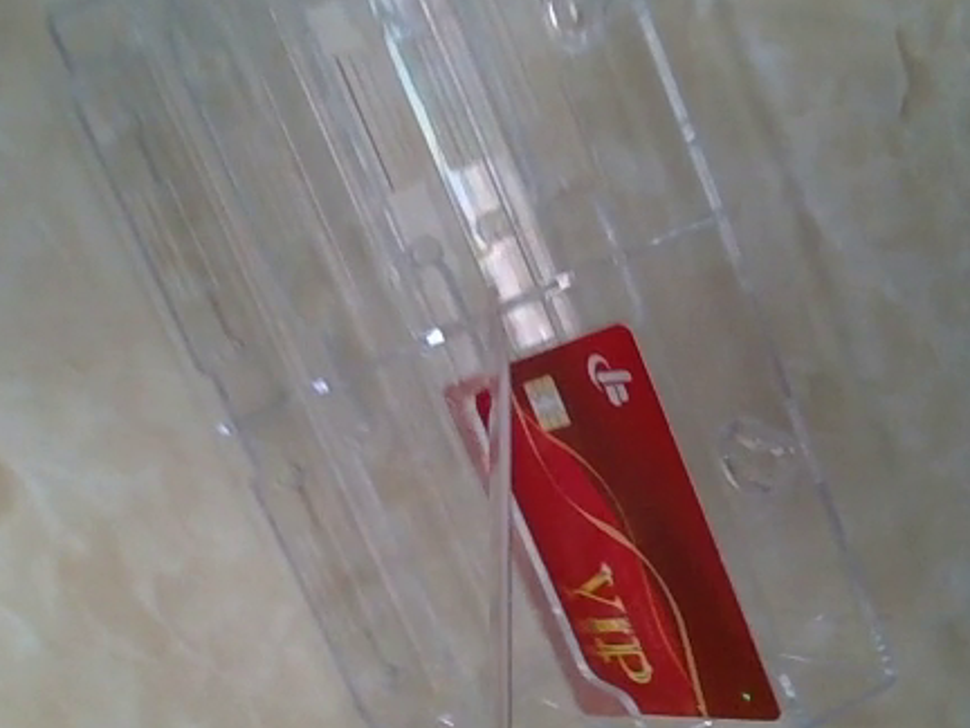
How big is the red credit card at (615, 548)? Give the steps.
Actual size ≈ 8.4 cm
Opposite edges: (539, 352), (680, 714)
Size in pixels = √((680 - 539)² + (714 - 352)²) = 388 px
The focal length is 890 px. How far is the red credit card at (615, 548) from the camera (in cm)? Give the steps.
Distance = focal length · actual size / size in pixels = 890 · 8.4 / 388 = 19.3 cm
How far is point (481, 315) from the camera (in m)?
0.251
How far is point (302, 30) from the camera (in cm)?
23.5
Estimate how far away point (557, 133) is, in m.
0.255
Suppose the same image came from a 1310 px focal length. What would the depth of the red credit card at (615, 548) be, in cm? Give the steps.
Distance = focal length · actual size / size in pixels = 1310 · 8.4 / 388 = 28.4 cm
